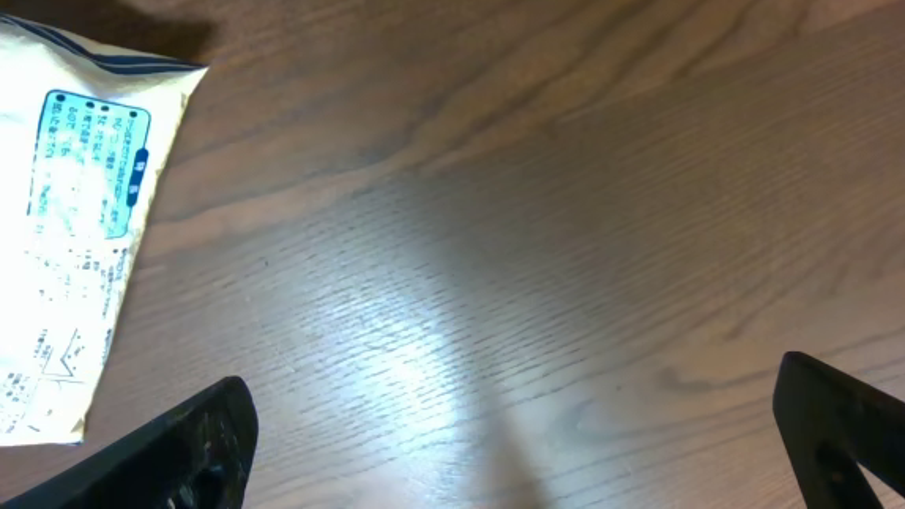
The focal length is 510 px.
Q1. State the distance between the gripper fingertips and the white pouch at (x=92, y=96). A rough figure will do.
A1. 8 inches.

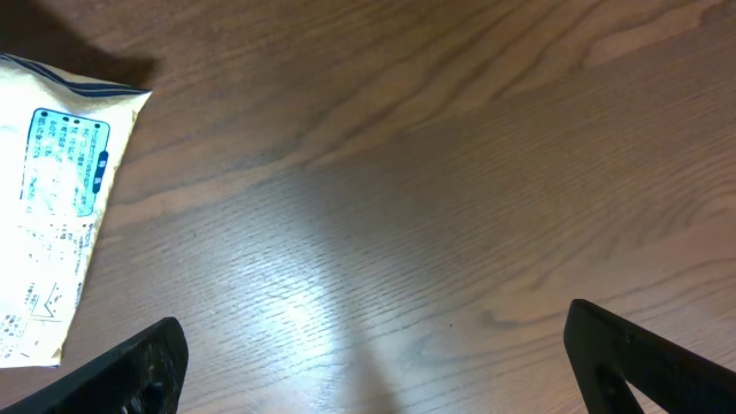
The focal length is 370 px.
Q2. State the distance between the gripper fingertips and the white pouch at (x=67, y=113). A rough figure will do.
A2. 8 inches.

